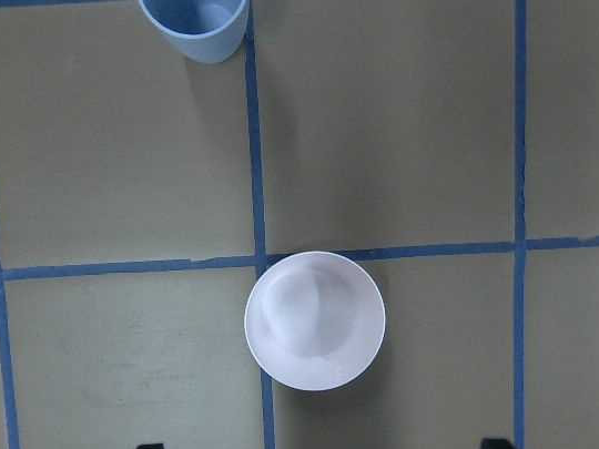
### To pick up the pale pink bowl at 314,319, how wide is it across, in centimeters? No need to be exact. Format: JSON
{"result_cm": 12}

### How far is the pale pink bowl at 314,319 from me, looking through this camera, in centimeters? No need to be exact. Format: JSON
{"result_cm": 48}

